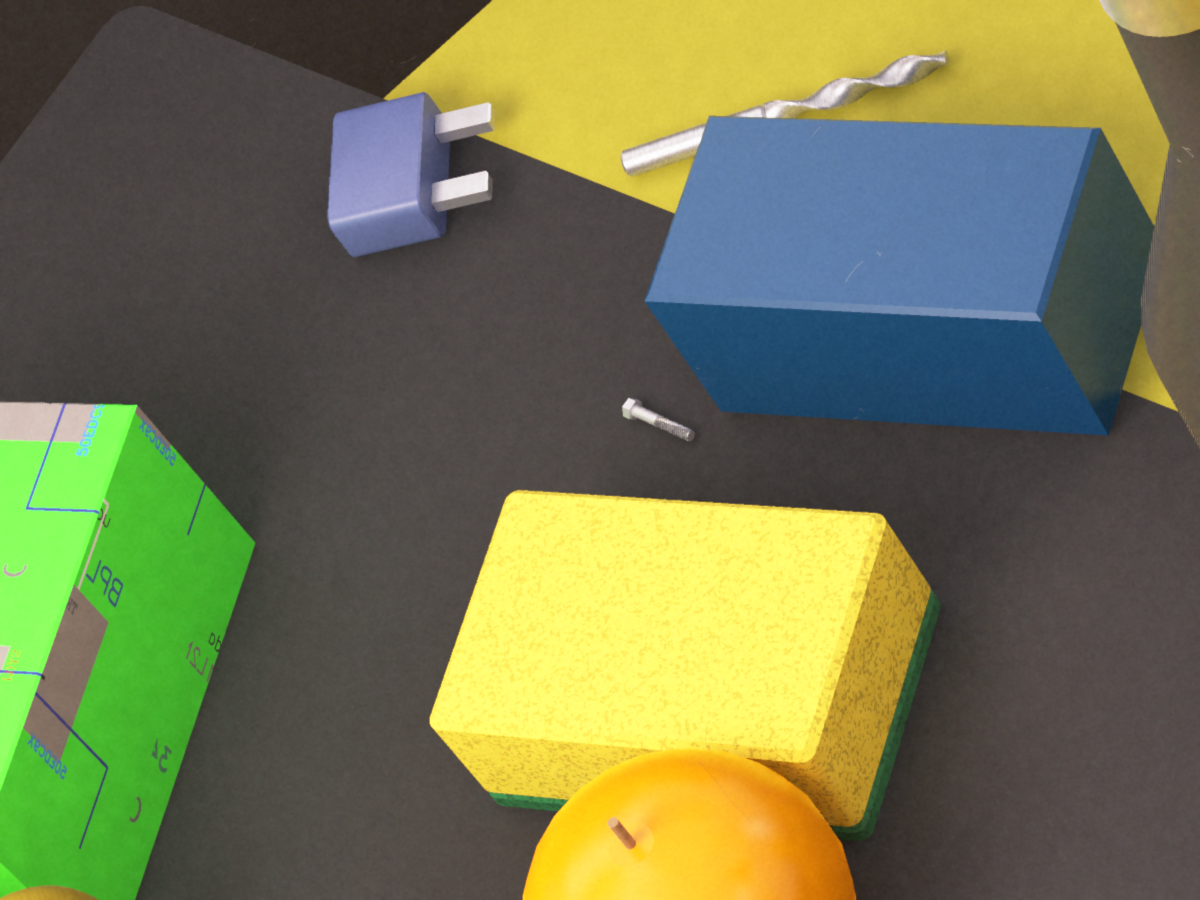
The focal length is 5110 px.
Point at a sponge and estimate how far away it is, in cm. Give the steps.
Location: (687, 647)
Edge pixels: (458, 636), (917, 682)
Size in pixels = sqrt((917 - 458)^2 + (682 - 636)^2) = 461 px
Actual size ≈ 10.7 cm
Depth = focal length * actual size / size in pixels = 5110 * 10.7 / 461 = 118.6 cm
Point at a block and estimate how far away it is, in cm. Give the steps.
Location: (907, 272)
Edge pixels: (889, 421), (908, 122)
Size in pixels = sqrt((908 - 889)^2 + (421 - 122)^2) = 300 px
Actual size ≈ 7.3 cm
Depth = focal length * actual size / size in pixels = 5110 * 7.3 / 300 = 124.3 cm
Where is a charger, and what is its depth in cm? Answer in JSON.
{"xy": [400, 172], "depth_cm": 130.4}
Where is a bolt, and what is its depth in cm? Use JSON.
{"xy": [655, 419], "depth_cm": 124.7}
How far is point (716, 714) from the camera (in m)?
1.147
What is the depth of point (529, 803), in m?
1.200
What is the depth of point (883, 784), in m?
1.165
